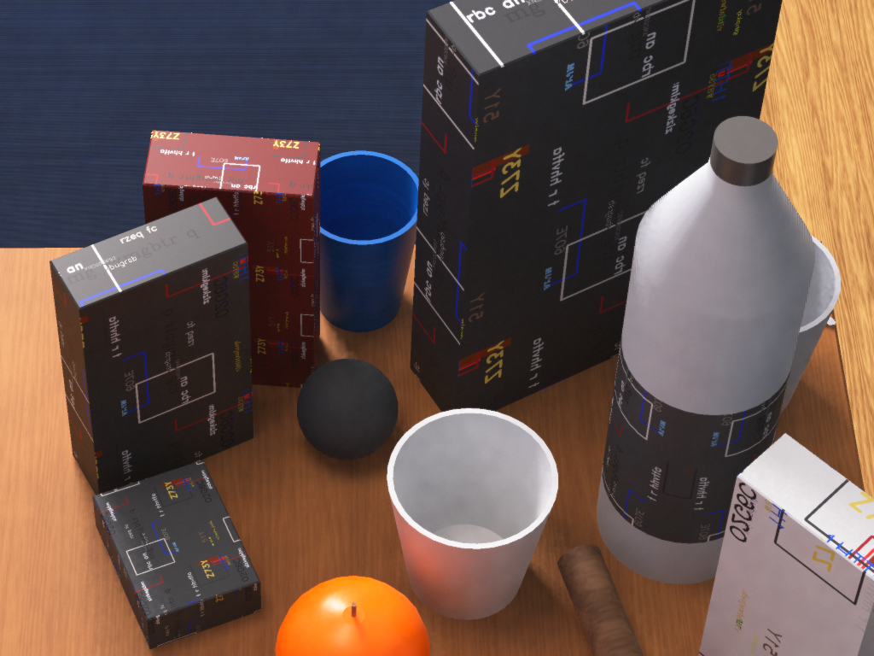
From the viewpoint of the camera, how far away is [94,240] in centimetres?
207.7

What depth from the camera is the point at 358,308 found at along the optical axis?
153.9 centimetres

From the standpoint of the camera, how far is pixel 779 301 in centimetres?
128.2

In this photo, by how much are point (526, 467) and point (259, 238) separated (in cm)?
18.8

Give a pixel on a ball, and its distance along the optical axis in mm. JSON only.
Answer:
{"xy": [347, 409], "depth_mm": 1462}

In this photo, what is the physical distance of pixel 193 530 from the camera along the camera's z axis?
1.435 m

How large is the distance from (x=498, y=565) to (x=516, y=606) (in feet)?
0.226

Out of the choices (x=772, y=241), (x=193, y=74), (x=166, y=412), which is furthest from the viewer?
(x=193, y=74)

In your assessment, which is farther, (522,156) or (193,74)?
(193,74)

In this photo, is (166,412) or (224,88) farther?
(224,88)

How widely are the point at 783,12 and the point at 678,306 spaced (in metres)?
1.735

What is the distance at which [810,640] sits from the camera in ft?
4.320

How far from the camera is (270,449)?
59.30 inches

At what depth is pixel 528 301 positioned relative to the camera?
1463mm

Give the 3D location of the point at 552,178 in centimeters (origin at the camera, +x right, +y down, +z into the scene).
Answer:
(6.0, -7.8, 138.9)

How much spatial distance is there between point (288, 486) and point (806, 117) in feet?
4.885

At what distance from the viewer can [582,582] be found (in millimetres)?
1430

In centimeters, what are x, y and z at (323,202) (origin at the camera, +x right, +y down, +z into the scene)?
(-6.6, -7.2, 153.6)
